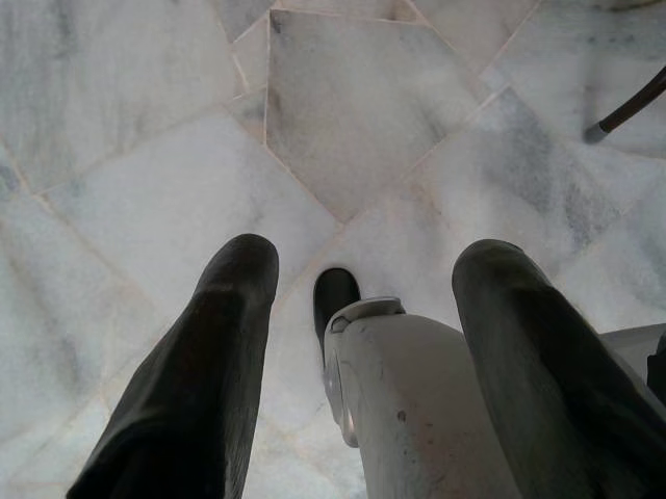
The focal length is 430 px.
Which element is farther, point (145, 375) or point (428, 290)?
point (428, 290)

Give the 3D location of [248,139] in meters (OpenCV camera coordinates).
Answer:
(-0.130, -0.169, 0.645)

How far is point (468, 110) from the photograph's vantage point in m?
0.66

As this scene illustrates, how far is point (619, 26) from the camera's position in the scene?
0.66 meters

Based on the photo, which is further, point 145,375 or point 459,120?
point 459,120

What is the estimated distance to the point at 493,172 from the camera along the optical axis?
2.158 feet

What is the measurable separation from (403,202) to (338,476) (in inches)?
16.95

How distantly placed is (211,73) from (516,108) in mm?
475

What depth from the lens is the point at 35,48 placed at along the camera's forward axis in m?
0.64

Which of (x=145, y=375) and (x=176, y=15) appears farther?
(x=176, y=15)

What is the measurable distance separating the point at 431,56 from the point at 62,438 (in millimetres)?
810

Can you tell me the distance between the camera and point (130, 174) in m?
0.64

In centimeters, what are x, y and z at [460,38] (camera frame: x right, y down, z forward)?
(19.8, -33.1, 65.7)

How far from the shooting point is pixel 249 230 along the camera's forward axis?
2.106 feet

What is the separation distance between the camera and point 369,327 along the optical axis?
218mm

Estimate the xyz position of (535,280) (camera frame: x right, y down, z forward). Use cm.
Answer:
(3.9, 0.6, 8.1)

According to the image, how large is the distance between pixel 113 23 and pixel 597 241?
0.82 meters

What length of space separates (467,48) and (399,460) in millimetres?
679

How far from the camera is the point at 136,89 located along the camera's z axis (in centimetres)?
64.4

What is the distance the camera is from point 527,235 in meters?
0.66

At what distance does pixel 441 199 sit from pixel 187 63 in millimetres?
440
